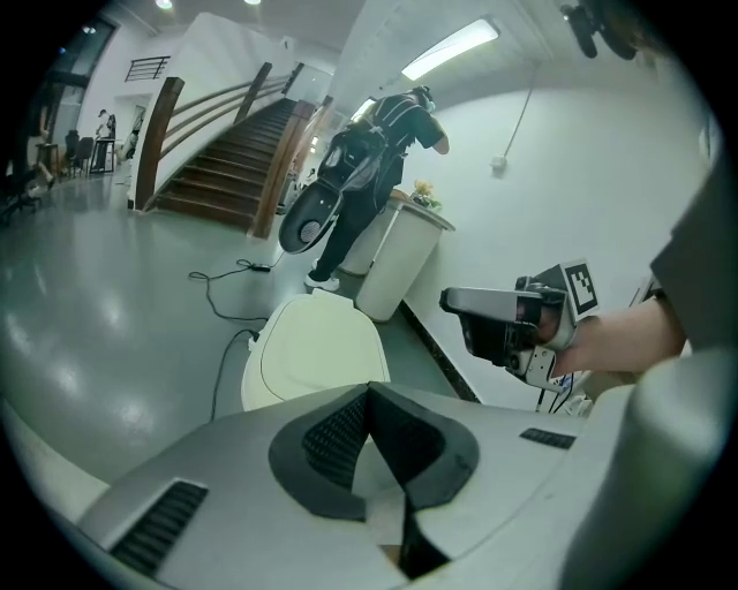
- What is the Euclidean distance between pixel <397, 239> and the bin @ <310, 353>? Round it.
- 35 inches.
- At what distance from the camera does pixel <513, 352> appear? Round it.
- 7 inches.
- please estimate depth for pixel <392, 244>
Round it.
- 39 inches.
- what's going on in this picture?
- it's a fisheye view of an indoor space with a shiny floor, where a person wearing a dark backpack-like rig stands near a wooden staircase and someone's arm on the right holds a gripper device with a black and white marker on it.
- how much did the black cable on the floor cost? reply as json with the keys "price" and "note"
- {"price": null, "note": "can't tell the price of the cable from the photo"}
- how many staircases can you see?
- just one
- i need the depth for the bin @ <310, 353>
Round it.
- 9 inches.
